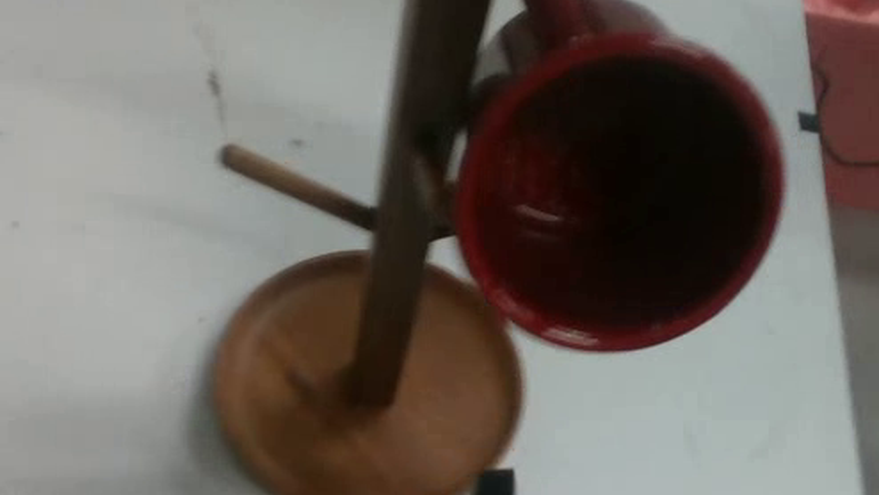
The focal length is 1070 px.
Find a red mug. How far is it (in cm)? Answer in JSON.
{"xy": [618, 198], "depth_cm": 40.2}
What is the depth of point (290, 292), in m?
0.541
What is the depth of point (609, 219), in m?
0.404
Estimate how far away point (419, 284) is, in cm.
43.8
